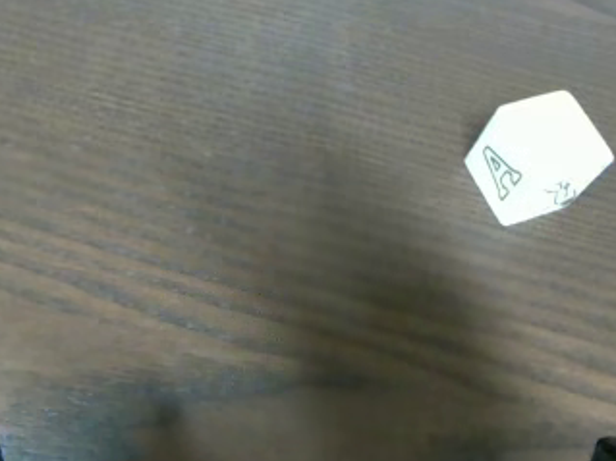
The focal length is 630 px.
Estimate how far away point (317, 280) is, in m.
0.198
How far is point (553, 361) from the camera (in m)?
0.197
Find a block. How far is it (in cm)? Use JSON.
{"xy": [539, 157], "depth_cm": 19.5}
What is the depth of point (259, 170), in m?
0.215
